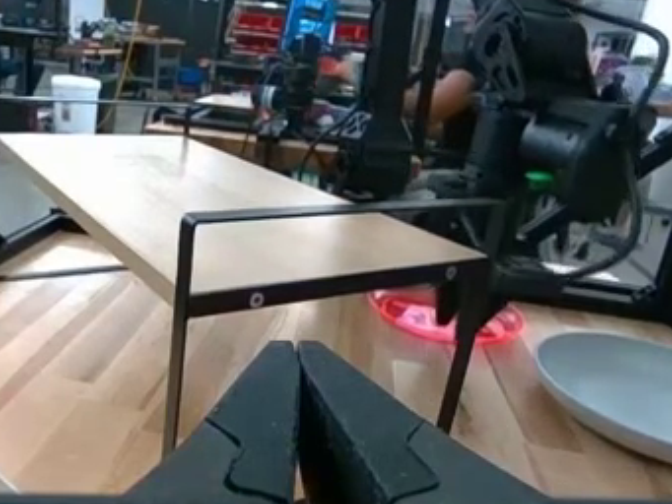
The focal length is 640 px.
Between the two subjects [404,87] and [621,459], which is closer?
[621,459]

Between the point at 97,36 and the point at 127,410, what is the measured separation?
5019mm

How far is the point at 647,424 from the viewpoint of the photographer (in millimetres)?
541

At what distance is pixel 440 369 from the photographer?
0.570 meters

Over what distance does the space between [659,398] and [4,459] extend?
52.4 centimetres

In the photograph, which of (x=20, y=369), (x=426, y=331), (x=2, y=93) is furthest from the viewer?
(x=2, y=93)

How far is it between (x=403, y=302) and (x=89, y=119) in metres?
4.821

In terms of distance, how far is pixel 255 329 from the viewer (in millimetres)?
589

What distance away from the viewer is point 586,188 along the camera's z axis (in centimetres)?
48.0

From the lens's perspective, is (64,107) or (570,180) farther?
(64,107)

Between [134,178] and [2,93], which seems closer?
[134,178]

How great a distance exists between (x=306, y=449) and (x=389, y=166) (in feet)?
2.130

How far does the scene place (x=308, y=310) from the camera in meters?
0.651

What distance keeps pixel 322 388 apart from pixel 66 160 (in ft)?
1.491

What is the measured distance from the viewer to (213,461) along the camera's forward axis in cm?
6.3

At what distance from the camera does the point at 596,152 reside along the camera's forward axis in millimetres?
473

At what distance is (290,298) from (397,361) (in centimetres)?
28.0

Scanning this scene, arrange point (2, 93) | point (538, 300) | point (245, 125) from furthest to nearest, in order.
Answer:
point (2, 93)
point (245, 125)
point (538, 300)

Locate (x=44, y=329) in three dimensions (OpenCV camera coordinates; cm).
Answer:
(-25.2, 6.7, 52.0)

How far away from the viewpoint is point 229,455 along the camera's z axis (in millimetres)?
64

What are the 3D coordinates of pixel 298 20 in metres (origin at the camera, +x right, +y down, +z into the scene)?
(-0.179, -1.051, 2.907)

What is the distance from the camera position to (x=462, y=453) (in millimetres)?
69

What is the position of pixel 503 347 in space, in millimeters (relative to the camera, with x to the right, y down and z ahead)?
(157, 92, 641)
